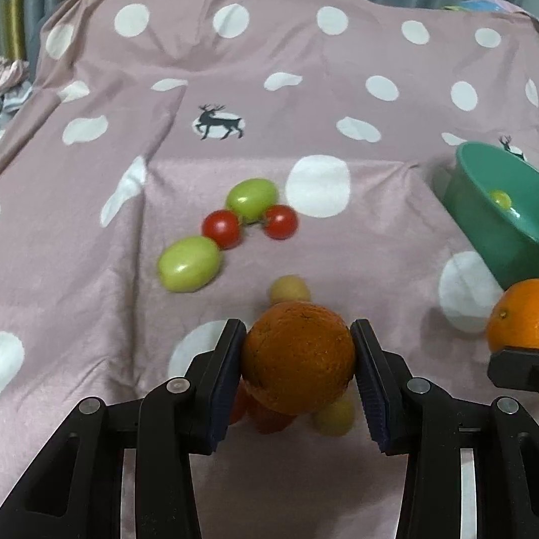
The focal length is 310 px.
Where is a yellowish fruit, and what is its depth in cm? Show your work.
Pixel: (289, 288)
Edges: (269, 291), (307, 287)
Apparent size = sqrt((307 - 269)^2 + (291 - 287)^2) = 38 px
Real size ≈ 2.5 cm
Distance = focal length * real size / apparent size = 310 * 2.5 / 38 = 20.4 cm
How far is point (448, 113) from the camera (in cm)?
55.4
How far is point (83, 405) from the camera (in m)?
0.062
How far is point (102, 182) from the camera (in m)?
0.264
